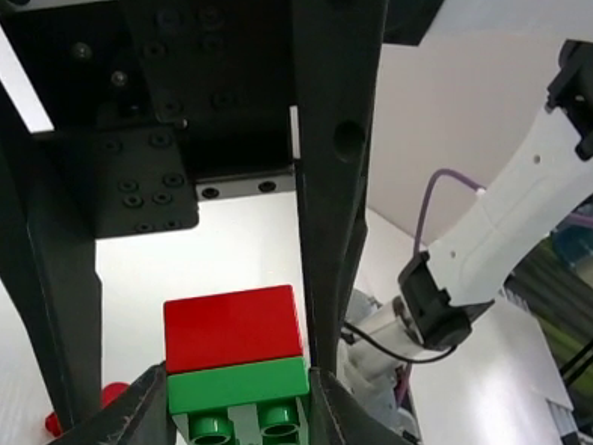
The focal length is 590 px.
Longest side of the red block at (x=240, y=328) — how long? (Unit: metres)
0.031 m end to end.
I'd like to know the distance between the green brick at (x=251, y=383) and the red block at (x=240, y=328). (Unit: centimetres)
Just about 1.4 cm.
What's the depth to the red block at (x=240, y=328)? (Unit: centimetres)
13.8 cm, roughly.
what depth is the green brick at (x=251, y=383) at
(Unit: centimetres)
13.1 cm, roughly.
